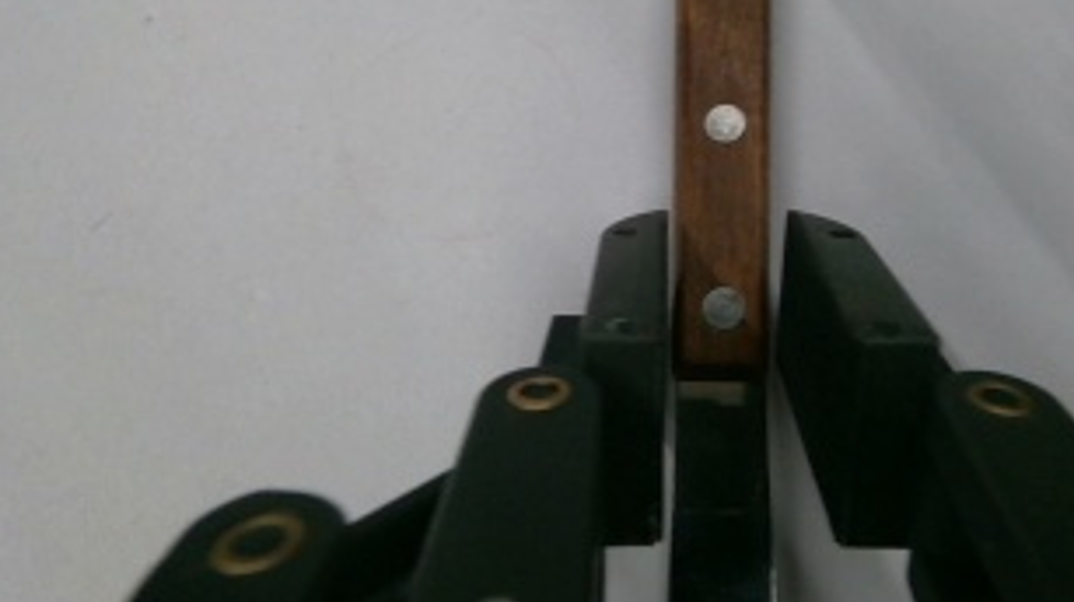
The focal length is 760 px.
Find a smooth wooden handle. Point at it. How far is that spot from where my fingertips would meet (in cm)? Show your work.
Where the fingertips would meet: at (710, 261), depth ≈ 11.2 cm
Smooth wooden handle: at (739, 43), depth ≈ 9.5 cm
Ahead = object depth - fingertip depth = 9.5 - 11.2 = -1.7 cm
Right of the fingertips ≈ 0.2 cm
Down from the fingertips ≈ -2.8 cm
Straight-line distance = sqrt(ahead^2 + right^2 + down^2) = sqrt((-1.7)^2 + 0.2^2 + (-2.8)^2) = 3.3 cm
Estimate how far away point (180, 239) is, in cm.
11.8
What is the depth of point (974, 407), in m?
0.064
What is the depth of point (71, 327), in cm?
11.4
